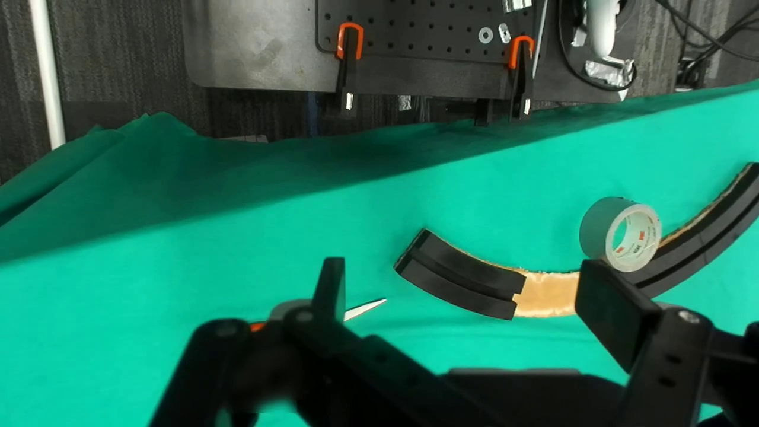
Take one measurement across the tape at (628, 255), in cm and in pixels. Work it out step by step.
Real span ≈ 11.3 cm
Edge pixels: (582, 221), (658, 246)
Span in pixels = sqrt((658 - 582)^2 + (246 - 221)^2) = 80 px
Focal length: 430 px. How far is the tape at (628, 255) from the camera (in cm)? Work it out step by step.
Depth = focal length * real span / span in pixels = 430 * 11.3 / 80 = 60.7 cm
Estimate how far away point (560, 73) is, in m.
0.609
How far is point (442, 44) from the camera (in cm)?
53.8
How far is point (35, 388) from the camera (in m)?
0.454
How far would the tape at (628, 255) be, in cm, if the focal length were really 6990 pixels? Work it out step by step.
Depth = focal length * real span / span in pixels = 6990 * 11.3 / 80 = 987.3 cm
